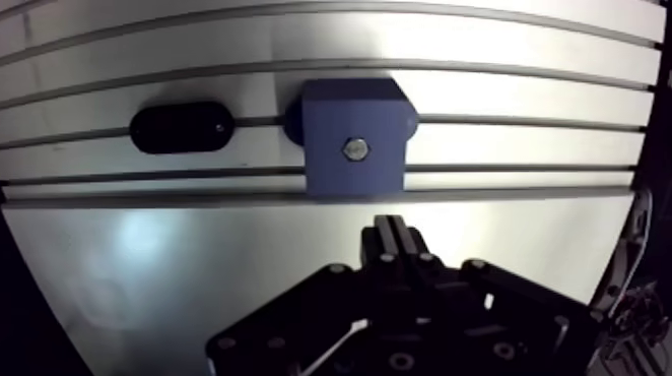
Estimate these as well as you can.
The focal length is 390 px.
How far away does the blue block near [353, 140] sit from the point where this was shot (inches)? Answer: 10.9
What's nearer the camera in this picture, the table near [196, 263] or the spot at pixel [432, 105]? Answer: spot at pixel [432, 105]
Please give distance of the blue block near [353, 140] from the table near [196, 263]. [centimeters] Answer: 24.2
